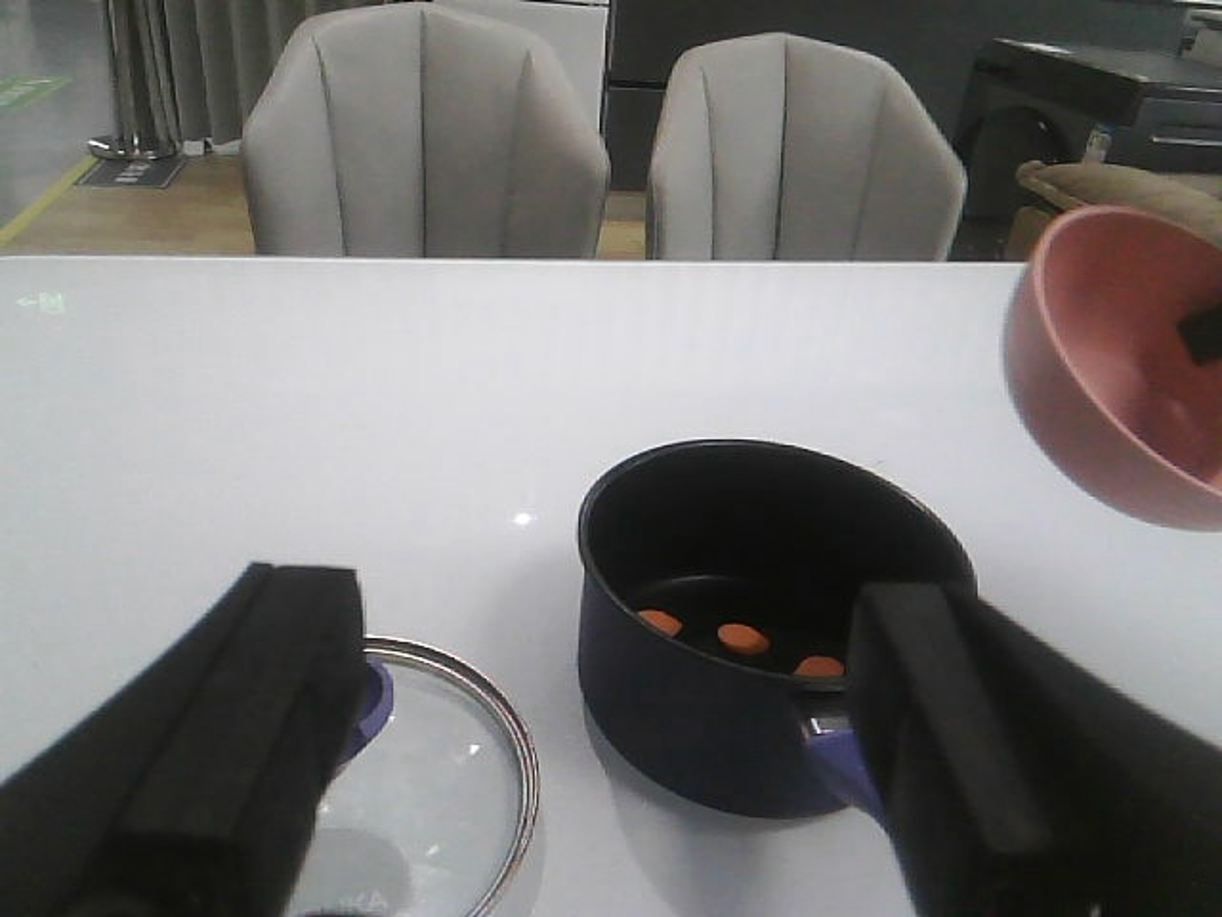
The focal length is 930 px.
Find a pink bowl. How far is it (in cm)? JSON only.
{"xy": [1127, 371], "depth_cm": 38.2}
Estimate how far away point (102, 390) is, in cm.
63.3
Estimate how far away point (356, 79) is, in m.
1.21
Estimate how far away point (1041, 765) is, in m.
0.08
